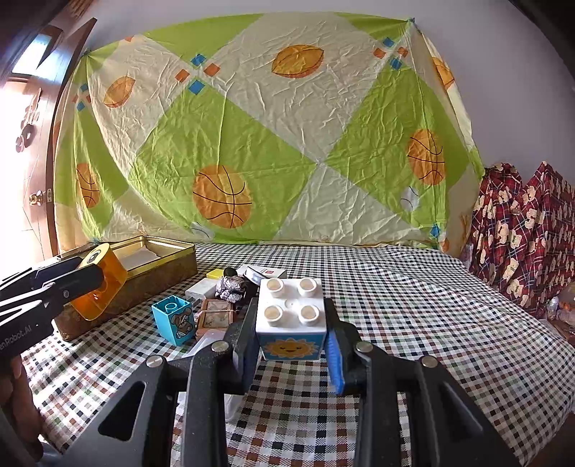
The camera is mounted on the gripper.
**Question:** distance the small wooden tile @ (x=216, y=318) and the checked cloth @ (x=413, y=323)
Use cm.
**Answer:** Approx. 23.5 cm.

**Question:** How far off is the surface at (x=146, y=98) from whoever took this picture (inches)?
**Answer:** Approx. 16.8 in.

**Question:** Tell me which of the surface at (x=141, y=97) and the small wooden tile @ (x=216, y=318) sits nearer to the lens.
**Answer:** The small wooden tile @ (x=216, y=318).

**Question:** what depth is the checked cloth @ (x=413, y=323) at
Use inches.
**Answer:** Approx. 9.1 in.

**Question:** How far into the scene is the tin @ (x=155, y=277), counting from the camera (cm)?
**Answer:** Approx. 28.6 cm.

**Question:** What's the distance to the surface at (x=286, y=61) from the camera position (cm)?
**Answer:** Approx. 42.5 cm.

